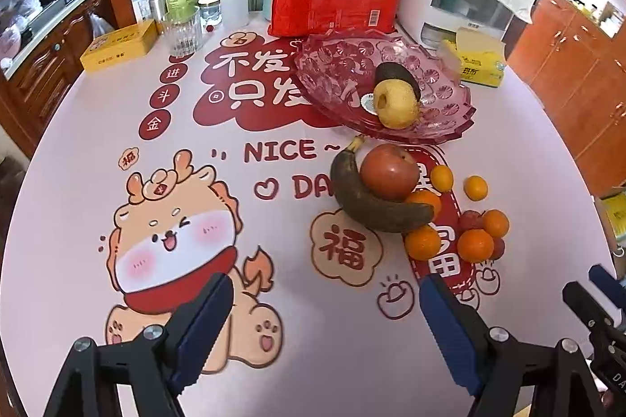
**Question:** If the camera turned toward the yellow tissue box @ (480, 52) and badly overshot, from which edge of the view would the yellow tissue box @ (480, 52) leave, right or left?
**Answer:** left

**Question:** Which is nearer to bumping into the top border of the picture: the dark avocado or the red apple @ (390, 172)?
**Answer:** the dark avocado

**Question:** Cropping away the upper part of the picture bit by bit, which of the dark avocado or the red apple is the last to remain?
**Answer:** the red apple

